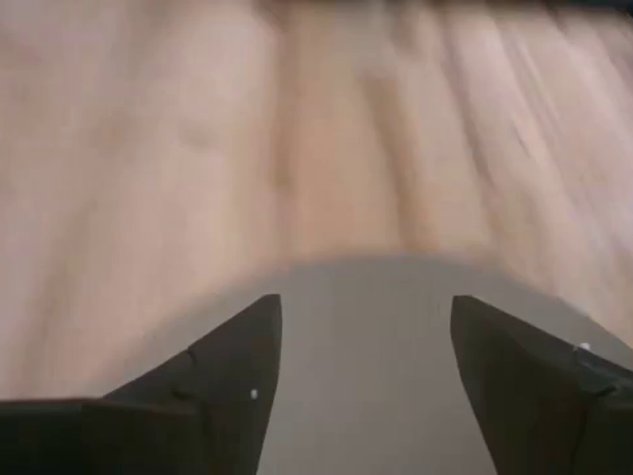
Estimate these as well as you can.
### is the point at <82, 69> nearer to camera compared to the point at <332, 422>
No.

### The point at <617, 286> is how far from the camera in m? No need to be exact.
0.27 m.

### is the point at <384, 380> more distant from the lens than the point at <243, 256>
No.

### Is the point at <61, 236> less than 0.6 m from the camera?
Yes.

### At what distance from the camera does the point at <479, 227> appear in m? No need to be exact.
0.29 m.

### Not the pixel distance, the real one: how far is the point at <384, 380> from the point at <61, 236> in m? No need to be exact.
0.21 m.

